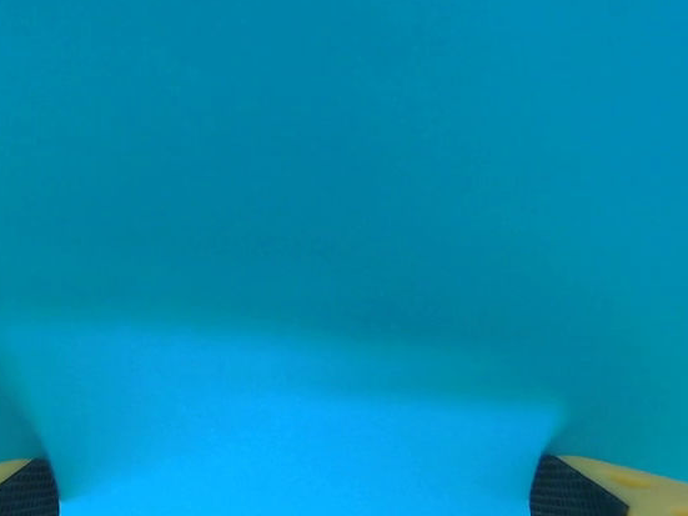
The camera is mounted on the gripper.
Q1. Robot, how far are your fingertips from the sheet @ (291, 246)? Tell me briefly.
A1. About 47 mm from the sheet @ (291, 246).

